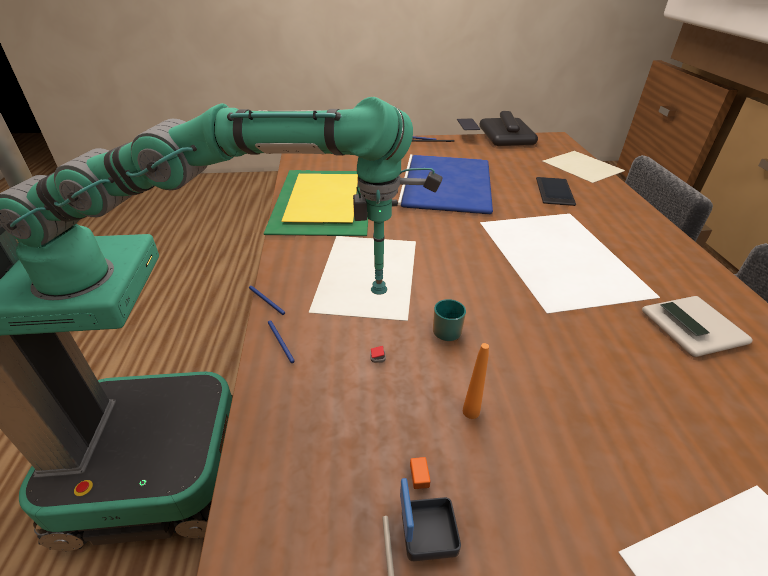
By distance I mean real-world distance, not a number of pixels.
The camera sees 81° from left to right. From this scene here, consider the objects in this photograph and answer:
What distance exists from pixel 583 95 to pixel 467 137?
191.9 centimetres

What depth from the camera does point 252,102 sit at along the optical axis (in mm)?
3315

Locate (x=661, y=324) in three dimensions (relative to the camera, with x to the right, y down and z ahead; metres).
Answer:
(0.699, 0.092, 1.134)

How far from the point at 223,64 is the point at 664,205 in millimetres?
2891

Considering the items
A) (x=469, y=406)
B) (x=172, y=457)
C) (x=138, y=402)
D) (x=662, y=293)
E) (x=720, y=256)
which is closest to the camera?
(x=469, y=406)

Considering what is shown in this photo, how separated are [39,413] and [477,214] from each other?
1.430m

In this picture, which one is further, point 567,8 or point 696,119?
point 567,8

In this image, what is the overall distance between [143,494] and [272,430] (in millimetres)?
682

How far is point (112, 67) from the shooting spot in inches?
121.47

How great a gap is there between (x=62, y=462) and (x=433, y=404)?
1130 mm

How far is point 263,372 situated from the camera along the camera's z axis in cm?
101.7

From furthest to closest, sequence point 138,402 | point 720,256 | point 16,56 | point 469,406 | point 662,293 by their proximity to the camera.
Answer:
point 16,56 > point 720,256 > point 138,402 > point 662,293 > point 469,406

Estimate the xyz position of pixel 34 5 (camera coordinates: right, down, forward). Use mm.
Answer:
(-2198, -1776, 2832)

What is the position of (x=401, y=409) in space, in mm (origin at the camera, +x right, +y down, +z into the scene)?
(37, 254, 942)

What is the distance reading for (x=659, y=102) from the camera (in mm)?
3112

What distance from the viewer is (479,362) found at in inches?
32.85

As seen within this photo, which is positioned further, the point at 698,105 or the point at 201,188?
the point at 201,188

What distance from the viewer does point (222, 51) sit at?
3.092 m

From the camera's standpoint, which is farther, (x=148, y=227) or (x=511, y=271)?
(x=148, y=227)

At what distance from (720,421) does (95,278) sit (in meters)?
1.397

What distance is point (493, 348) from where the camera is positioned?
1.084m

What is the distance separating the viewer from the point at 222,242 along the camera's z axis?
281.5 cm

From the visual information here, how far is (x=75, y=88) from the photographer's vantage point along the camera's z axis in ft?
10.308
